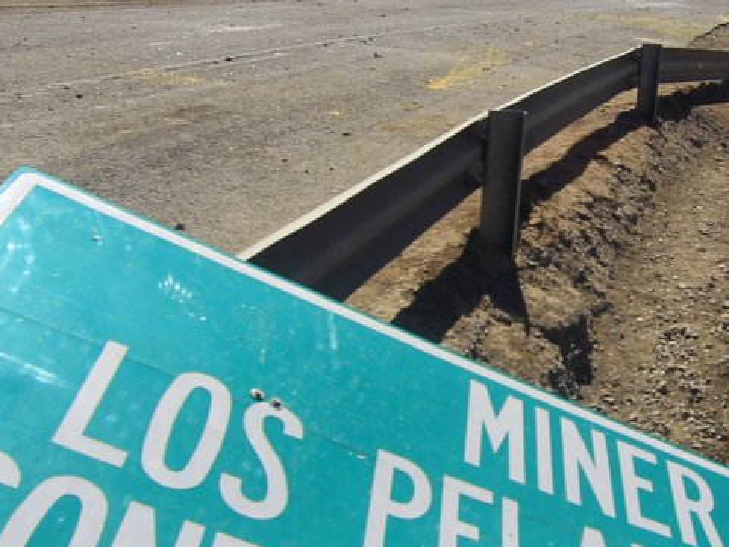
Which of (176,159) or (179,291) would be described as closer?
(179,291)

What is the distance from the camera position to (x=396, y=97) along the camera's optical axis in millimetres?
8395

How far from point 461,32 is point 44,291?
12.7m

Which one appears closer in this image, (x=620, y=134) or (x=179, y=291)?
(x=179, y=291)

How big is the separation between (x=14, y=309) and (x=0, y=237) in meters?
0.20

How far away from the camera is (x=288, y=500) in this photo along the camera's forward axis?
6.08 feet

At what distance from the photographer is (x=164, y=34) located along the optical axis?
11.4 meters

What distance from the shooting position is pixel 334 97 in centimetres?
818

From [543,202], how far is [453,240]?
1.20m

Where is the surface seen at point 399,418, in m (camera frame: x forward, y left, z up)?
(2.15, -0.08, -0.34)

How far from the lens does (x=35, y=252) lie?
2.00 meters

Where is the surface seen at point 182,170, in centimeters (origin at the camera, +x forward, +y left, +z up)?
(564, 109, 62)

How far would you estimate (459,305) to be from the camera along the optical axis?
427cm

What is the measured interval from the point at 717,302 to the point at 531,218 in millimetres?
1260

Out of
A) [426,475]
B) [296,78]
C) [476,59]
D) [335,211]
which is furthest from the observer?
[476,59]

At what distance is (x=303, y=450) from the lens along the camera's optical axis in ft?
6.44

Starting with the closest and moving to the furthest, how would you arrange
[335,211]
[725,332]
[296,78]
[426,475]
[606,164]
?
[426,475], [335,211], [725,332], [606,164], [296,78]

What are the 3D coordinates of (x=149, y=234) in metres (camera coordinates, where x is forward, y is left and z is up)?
(2.18, 0.49, 0.09)

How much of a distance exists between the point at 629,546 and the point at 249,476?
0.96 m

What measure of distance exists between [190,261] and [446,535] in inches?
33.5

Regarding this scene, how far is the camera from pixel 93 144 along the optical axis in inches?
238

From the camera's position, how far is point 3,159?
5.56 m
